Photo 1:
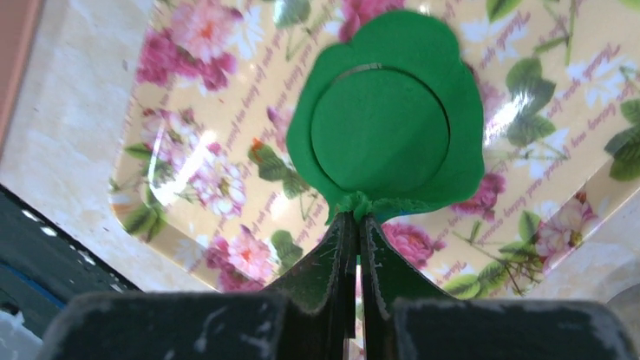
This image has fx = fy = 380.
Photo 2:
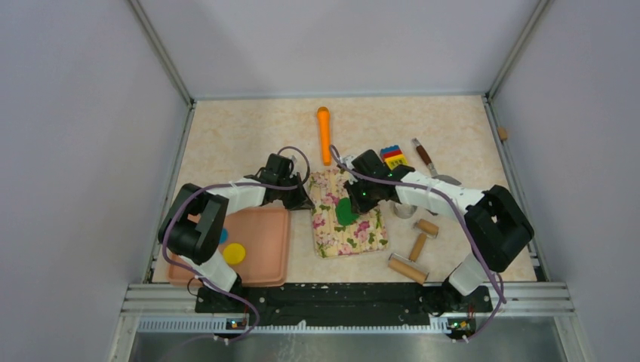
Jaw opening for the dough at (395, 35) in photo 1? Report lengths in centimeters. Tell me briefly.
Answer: Looks like 9.3 cm.
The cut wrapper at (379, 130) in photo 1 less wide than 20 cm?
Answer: yep
